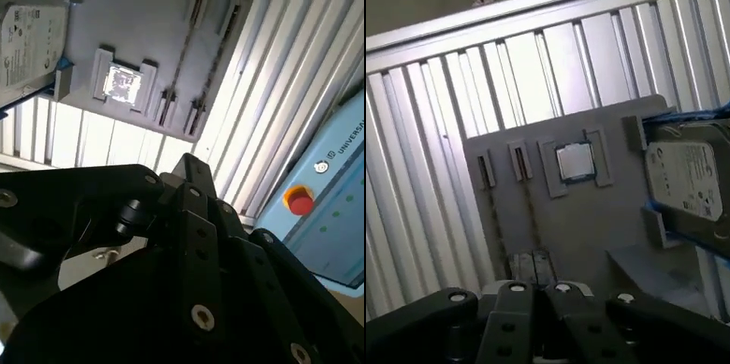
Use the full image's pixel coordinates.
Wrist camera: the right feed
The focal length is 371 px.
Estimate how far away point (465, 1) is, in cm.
114.8
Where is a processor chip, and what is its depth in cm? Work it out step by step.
Position in the image: (577, 162)
Edges: (572, 143), (578, 179)
Size in the image = sqrt((578 - 572)^2 + (179 - 143)^2) = 36 px
Physical size ≈ 3.6 cm
Depth = focal length * physical size / size in the image = 371 * 3.6 / 36 = 37.1 cm
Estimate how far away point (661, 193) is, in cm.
34.2
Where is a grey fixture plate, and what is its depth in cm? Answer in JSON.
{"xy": [579, 222], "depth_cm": 37.2}
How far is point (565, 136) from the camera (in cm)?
36.4
